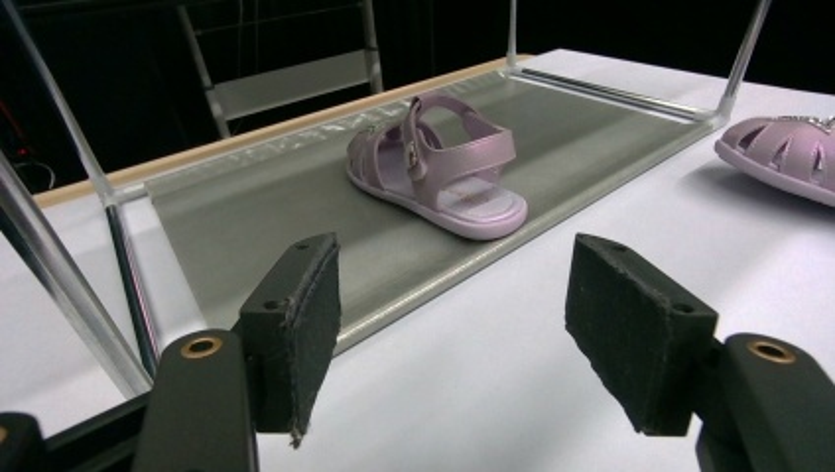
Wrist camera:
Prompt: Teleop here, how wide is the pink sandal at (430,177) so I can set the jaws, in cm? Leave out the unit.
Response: 8.1

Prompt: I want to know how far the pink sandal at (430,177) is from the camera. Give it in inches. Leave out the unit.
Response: 10.2

